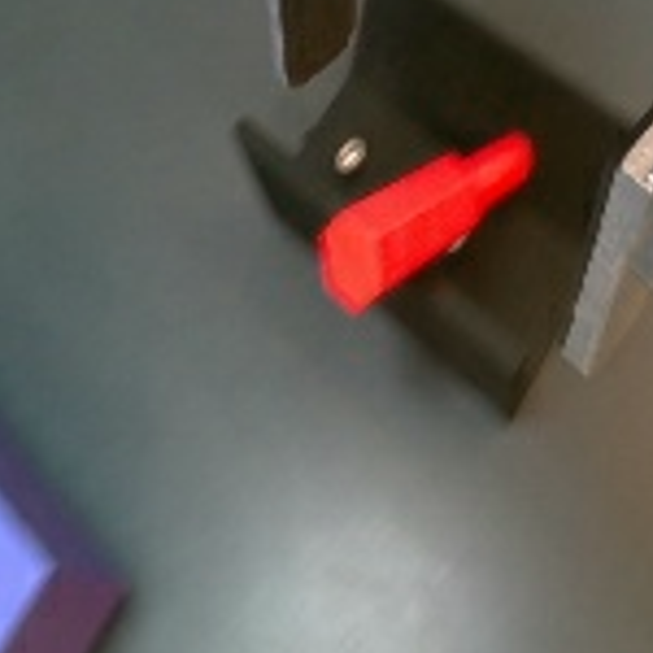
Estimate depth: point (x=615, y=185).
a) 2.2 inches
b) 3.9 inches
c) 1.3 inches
b
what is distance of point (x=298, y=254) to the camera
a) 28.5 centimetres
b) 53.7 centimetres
a
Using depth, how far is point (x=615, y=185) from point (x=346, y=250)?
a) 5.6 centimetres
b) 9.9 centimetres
b
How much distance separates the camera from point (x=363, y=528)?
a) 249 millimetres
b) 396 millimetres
a
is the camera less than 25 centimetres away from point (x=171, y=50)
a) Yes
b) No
b
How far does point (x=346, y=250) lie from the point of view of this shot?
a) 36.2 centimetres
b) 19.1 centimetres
b
